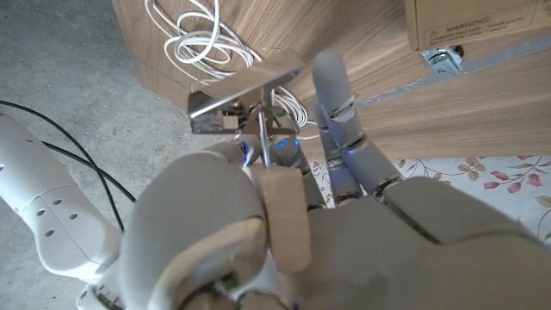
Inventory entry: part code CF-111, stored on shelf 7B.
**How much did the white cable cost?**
The photo doesn't show what the white cable cost, so I can't tell.

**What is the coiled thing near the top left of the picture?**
It's a white cable, loosely coiled on the wood-grain surface.

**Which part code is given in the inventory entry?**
The inventory entry gives the part code CF-111.

**How far off is the point at pixel <479, 24> from whoever took this picture? A rough figure will do.**
The camera is 0.14 m from the point at pixel <479, 24>.

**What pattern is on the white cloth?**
The white cloth has a floral pattern with reddish-pink flowers or leaves on thin stems.

